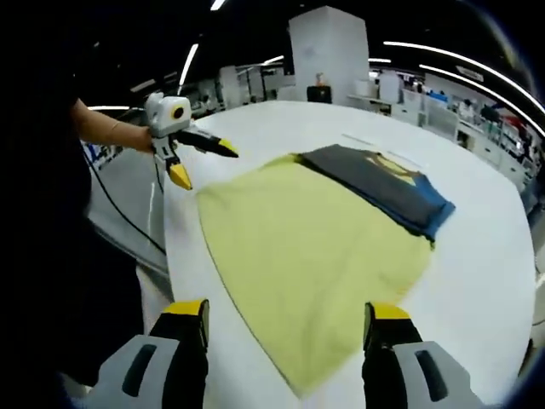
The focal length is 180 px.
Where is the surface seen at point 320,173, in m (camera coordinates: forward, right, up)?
(0.350, 0.076, 0.094)

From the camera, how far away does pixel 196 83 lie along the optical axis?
380.5 centimetres

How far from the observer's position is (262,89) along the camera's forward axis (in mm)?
4517

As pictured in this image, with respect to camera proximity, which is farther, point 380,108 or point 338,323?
point 380,108

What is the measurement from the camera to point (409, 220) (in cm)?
22.1

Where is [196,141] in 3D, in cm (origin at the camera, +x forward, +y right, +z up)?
(28.7, -16.2, 14.6)

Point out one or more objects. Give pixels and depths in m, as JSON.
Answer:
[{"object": "garment", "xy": [306, 256], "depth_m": 0.209}]

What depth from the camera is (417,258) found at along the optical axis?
179 millimetres

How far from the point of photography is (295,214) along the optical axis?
265mm

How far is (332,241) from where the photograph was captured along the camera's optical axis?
0.722ft

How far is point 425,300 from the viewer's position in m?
0.14

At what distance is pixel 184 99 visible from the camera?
226mm

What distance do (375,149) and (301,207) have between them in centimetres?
33.1

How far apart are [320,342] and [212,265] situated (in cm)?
15.5

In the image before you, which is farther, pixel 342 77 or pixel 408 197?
pixel 342 77

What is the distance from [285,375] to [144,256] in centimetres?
23.3

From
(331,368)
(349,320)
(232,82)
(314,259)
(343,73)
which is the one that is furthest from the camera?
(232,82)

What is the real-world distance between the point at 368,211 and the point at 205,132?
323 millimetres
